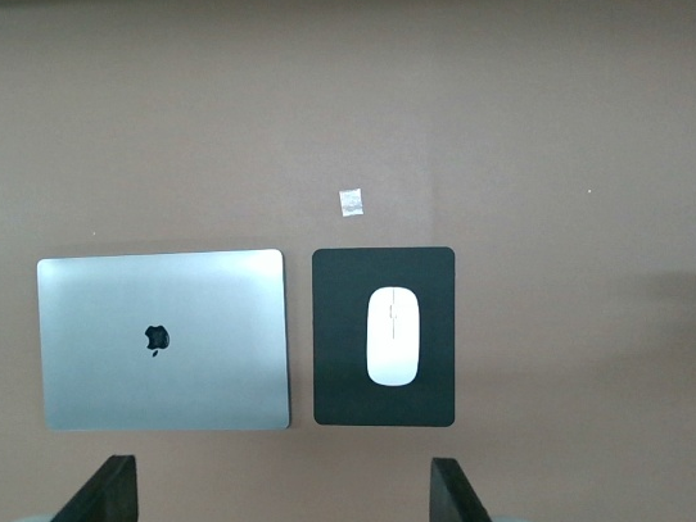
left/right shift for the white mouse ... right 9.9 centimeters
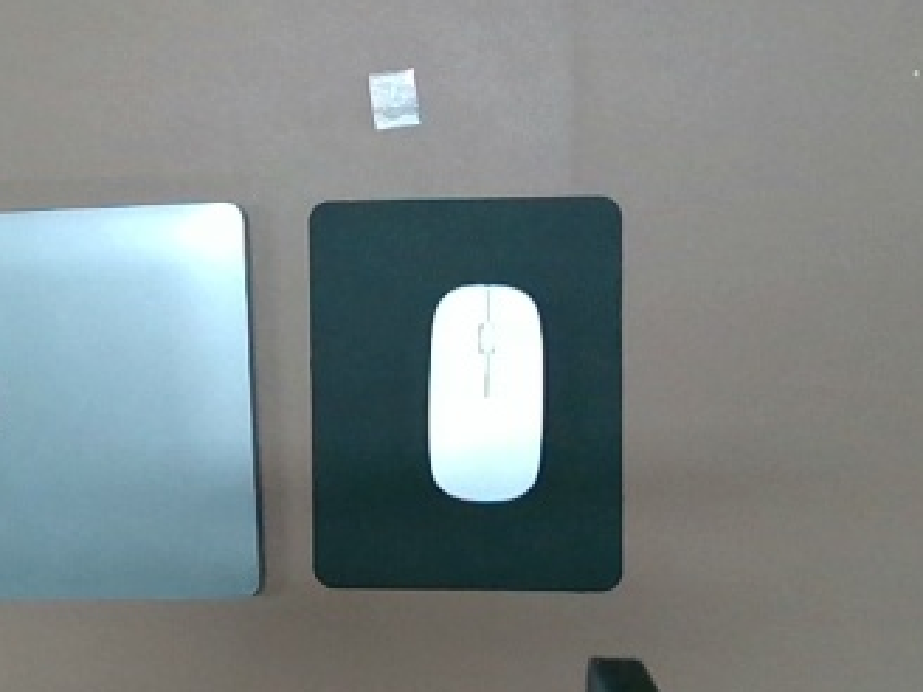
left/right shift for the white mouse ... right 8.8 centimeters
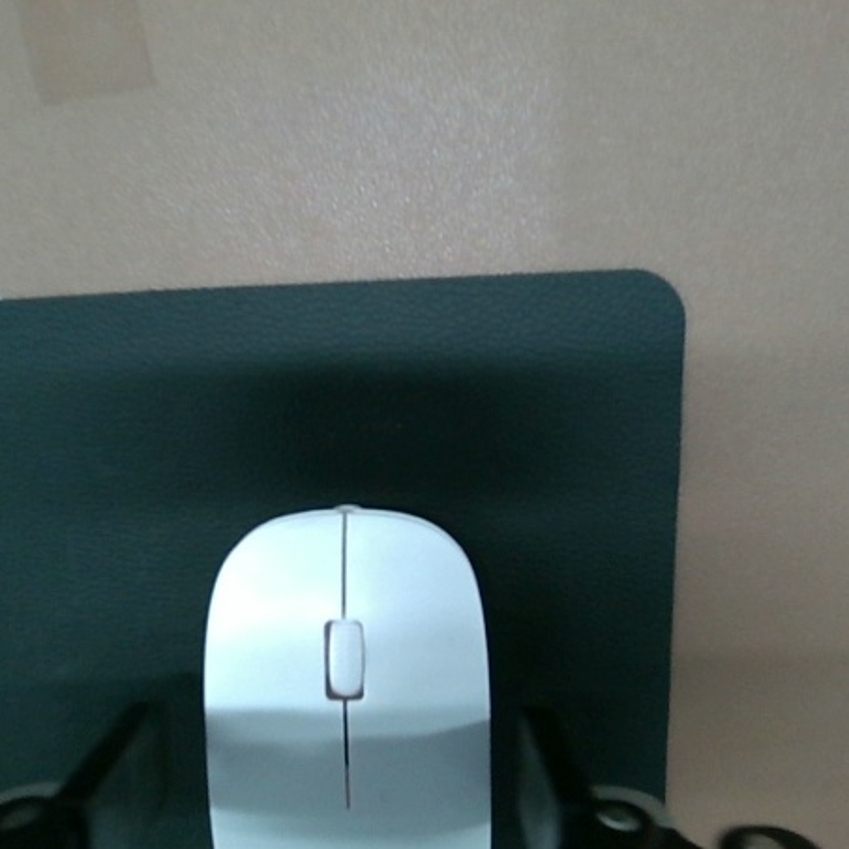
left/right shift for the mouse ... right 0.2 centimeters
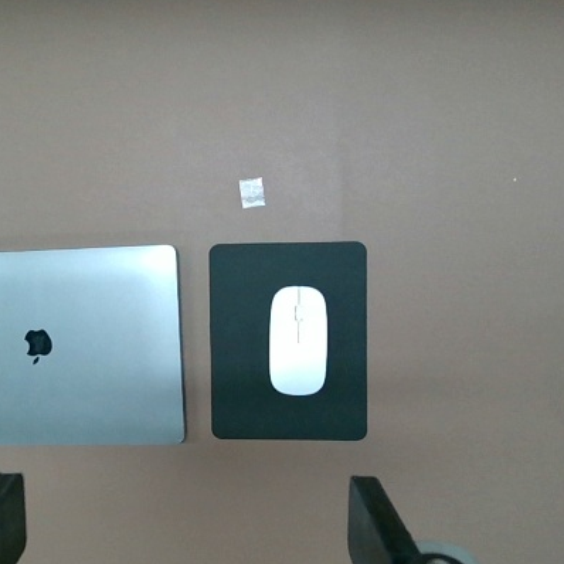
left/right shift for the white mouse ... right 8.8 centimeters
